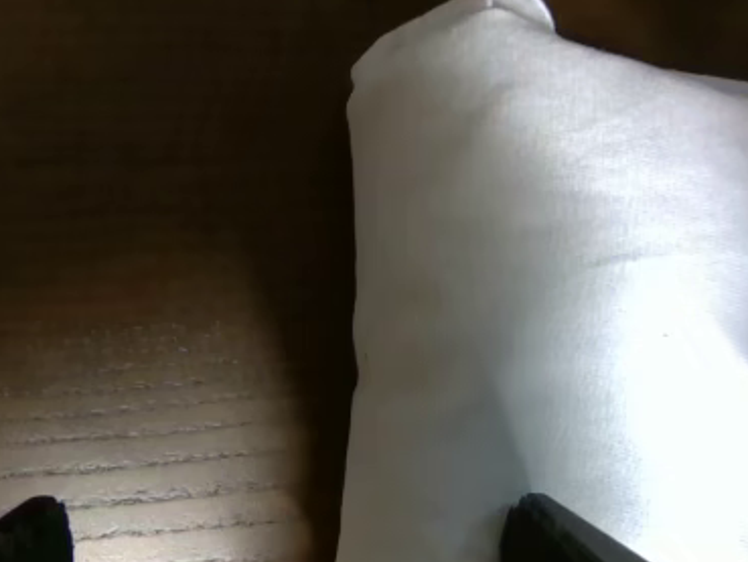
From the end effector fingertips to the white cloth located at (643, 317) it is 0.07 m.
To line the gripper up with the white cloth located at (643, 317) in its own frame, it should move 0.06 m right and 0.02 m up.
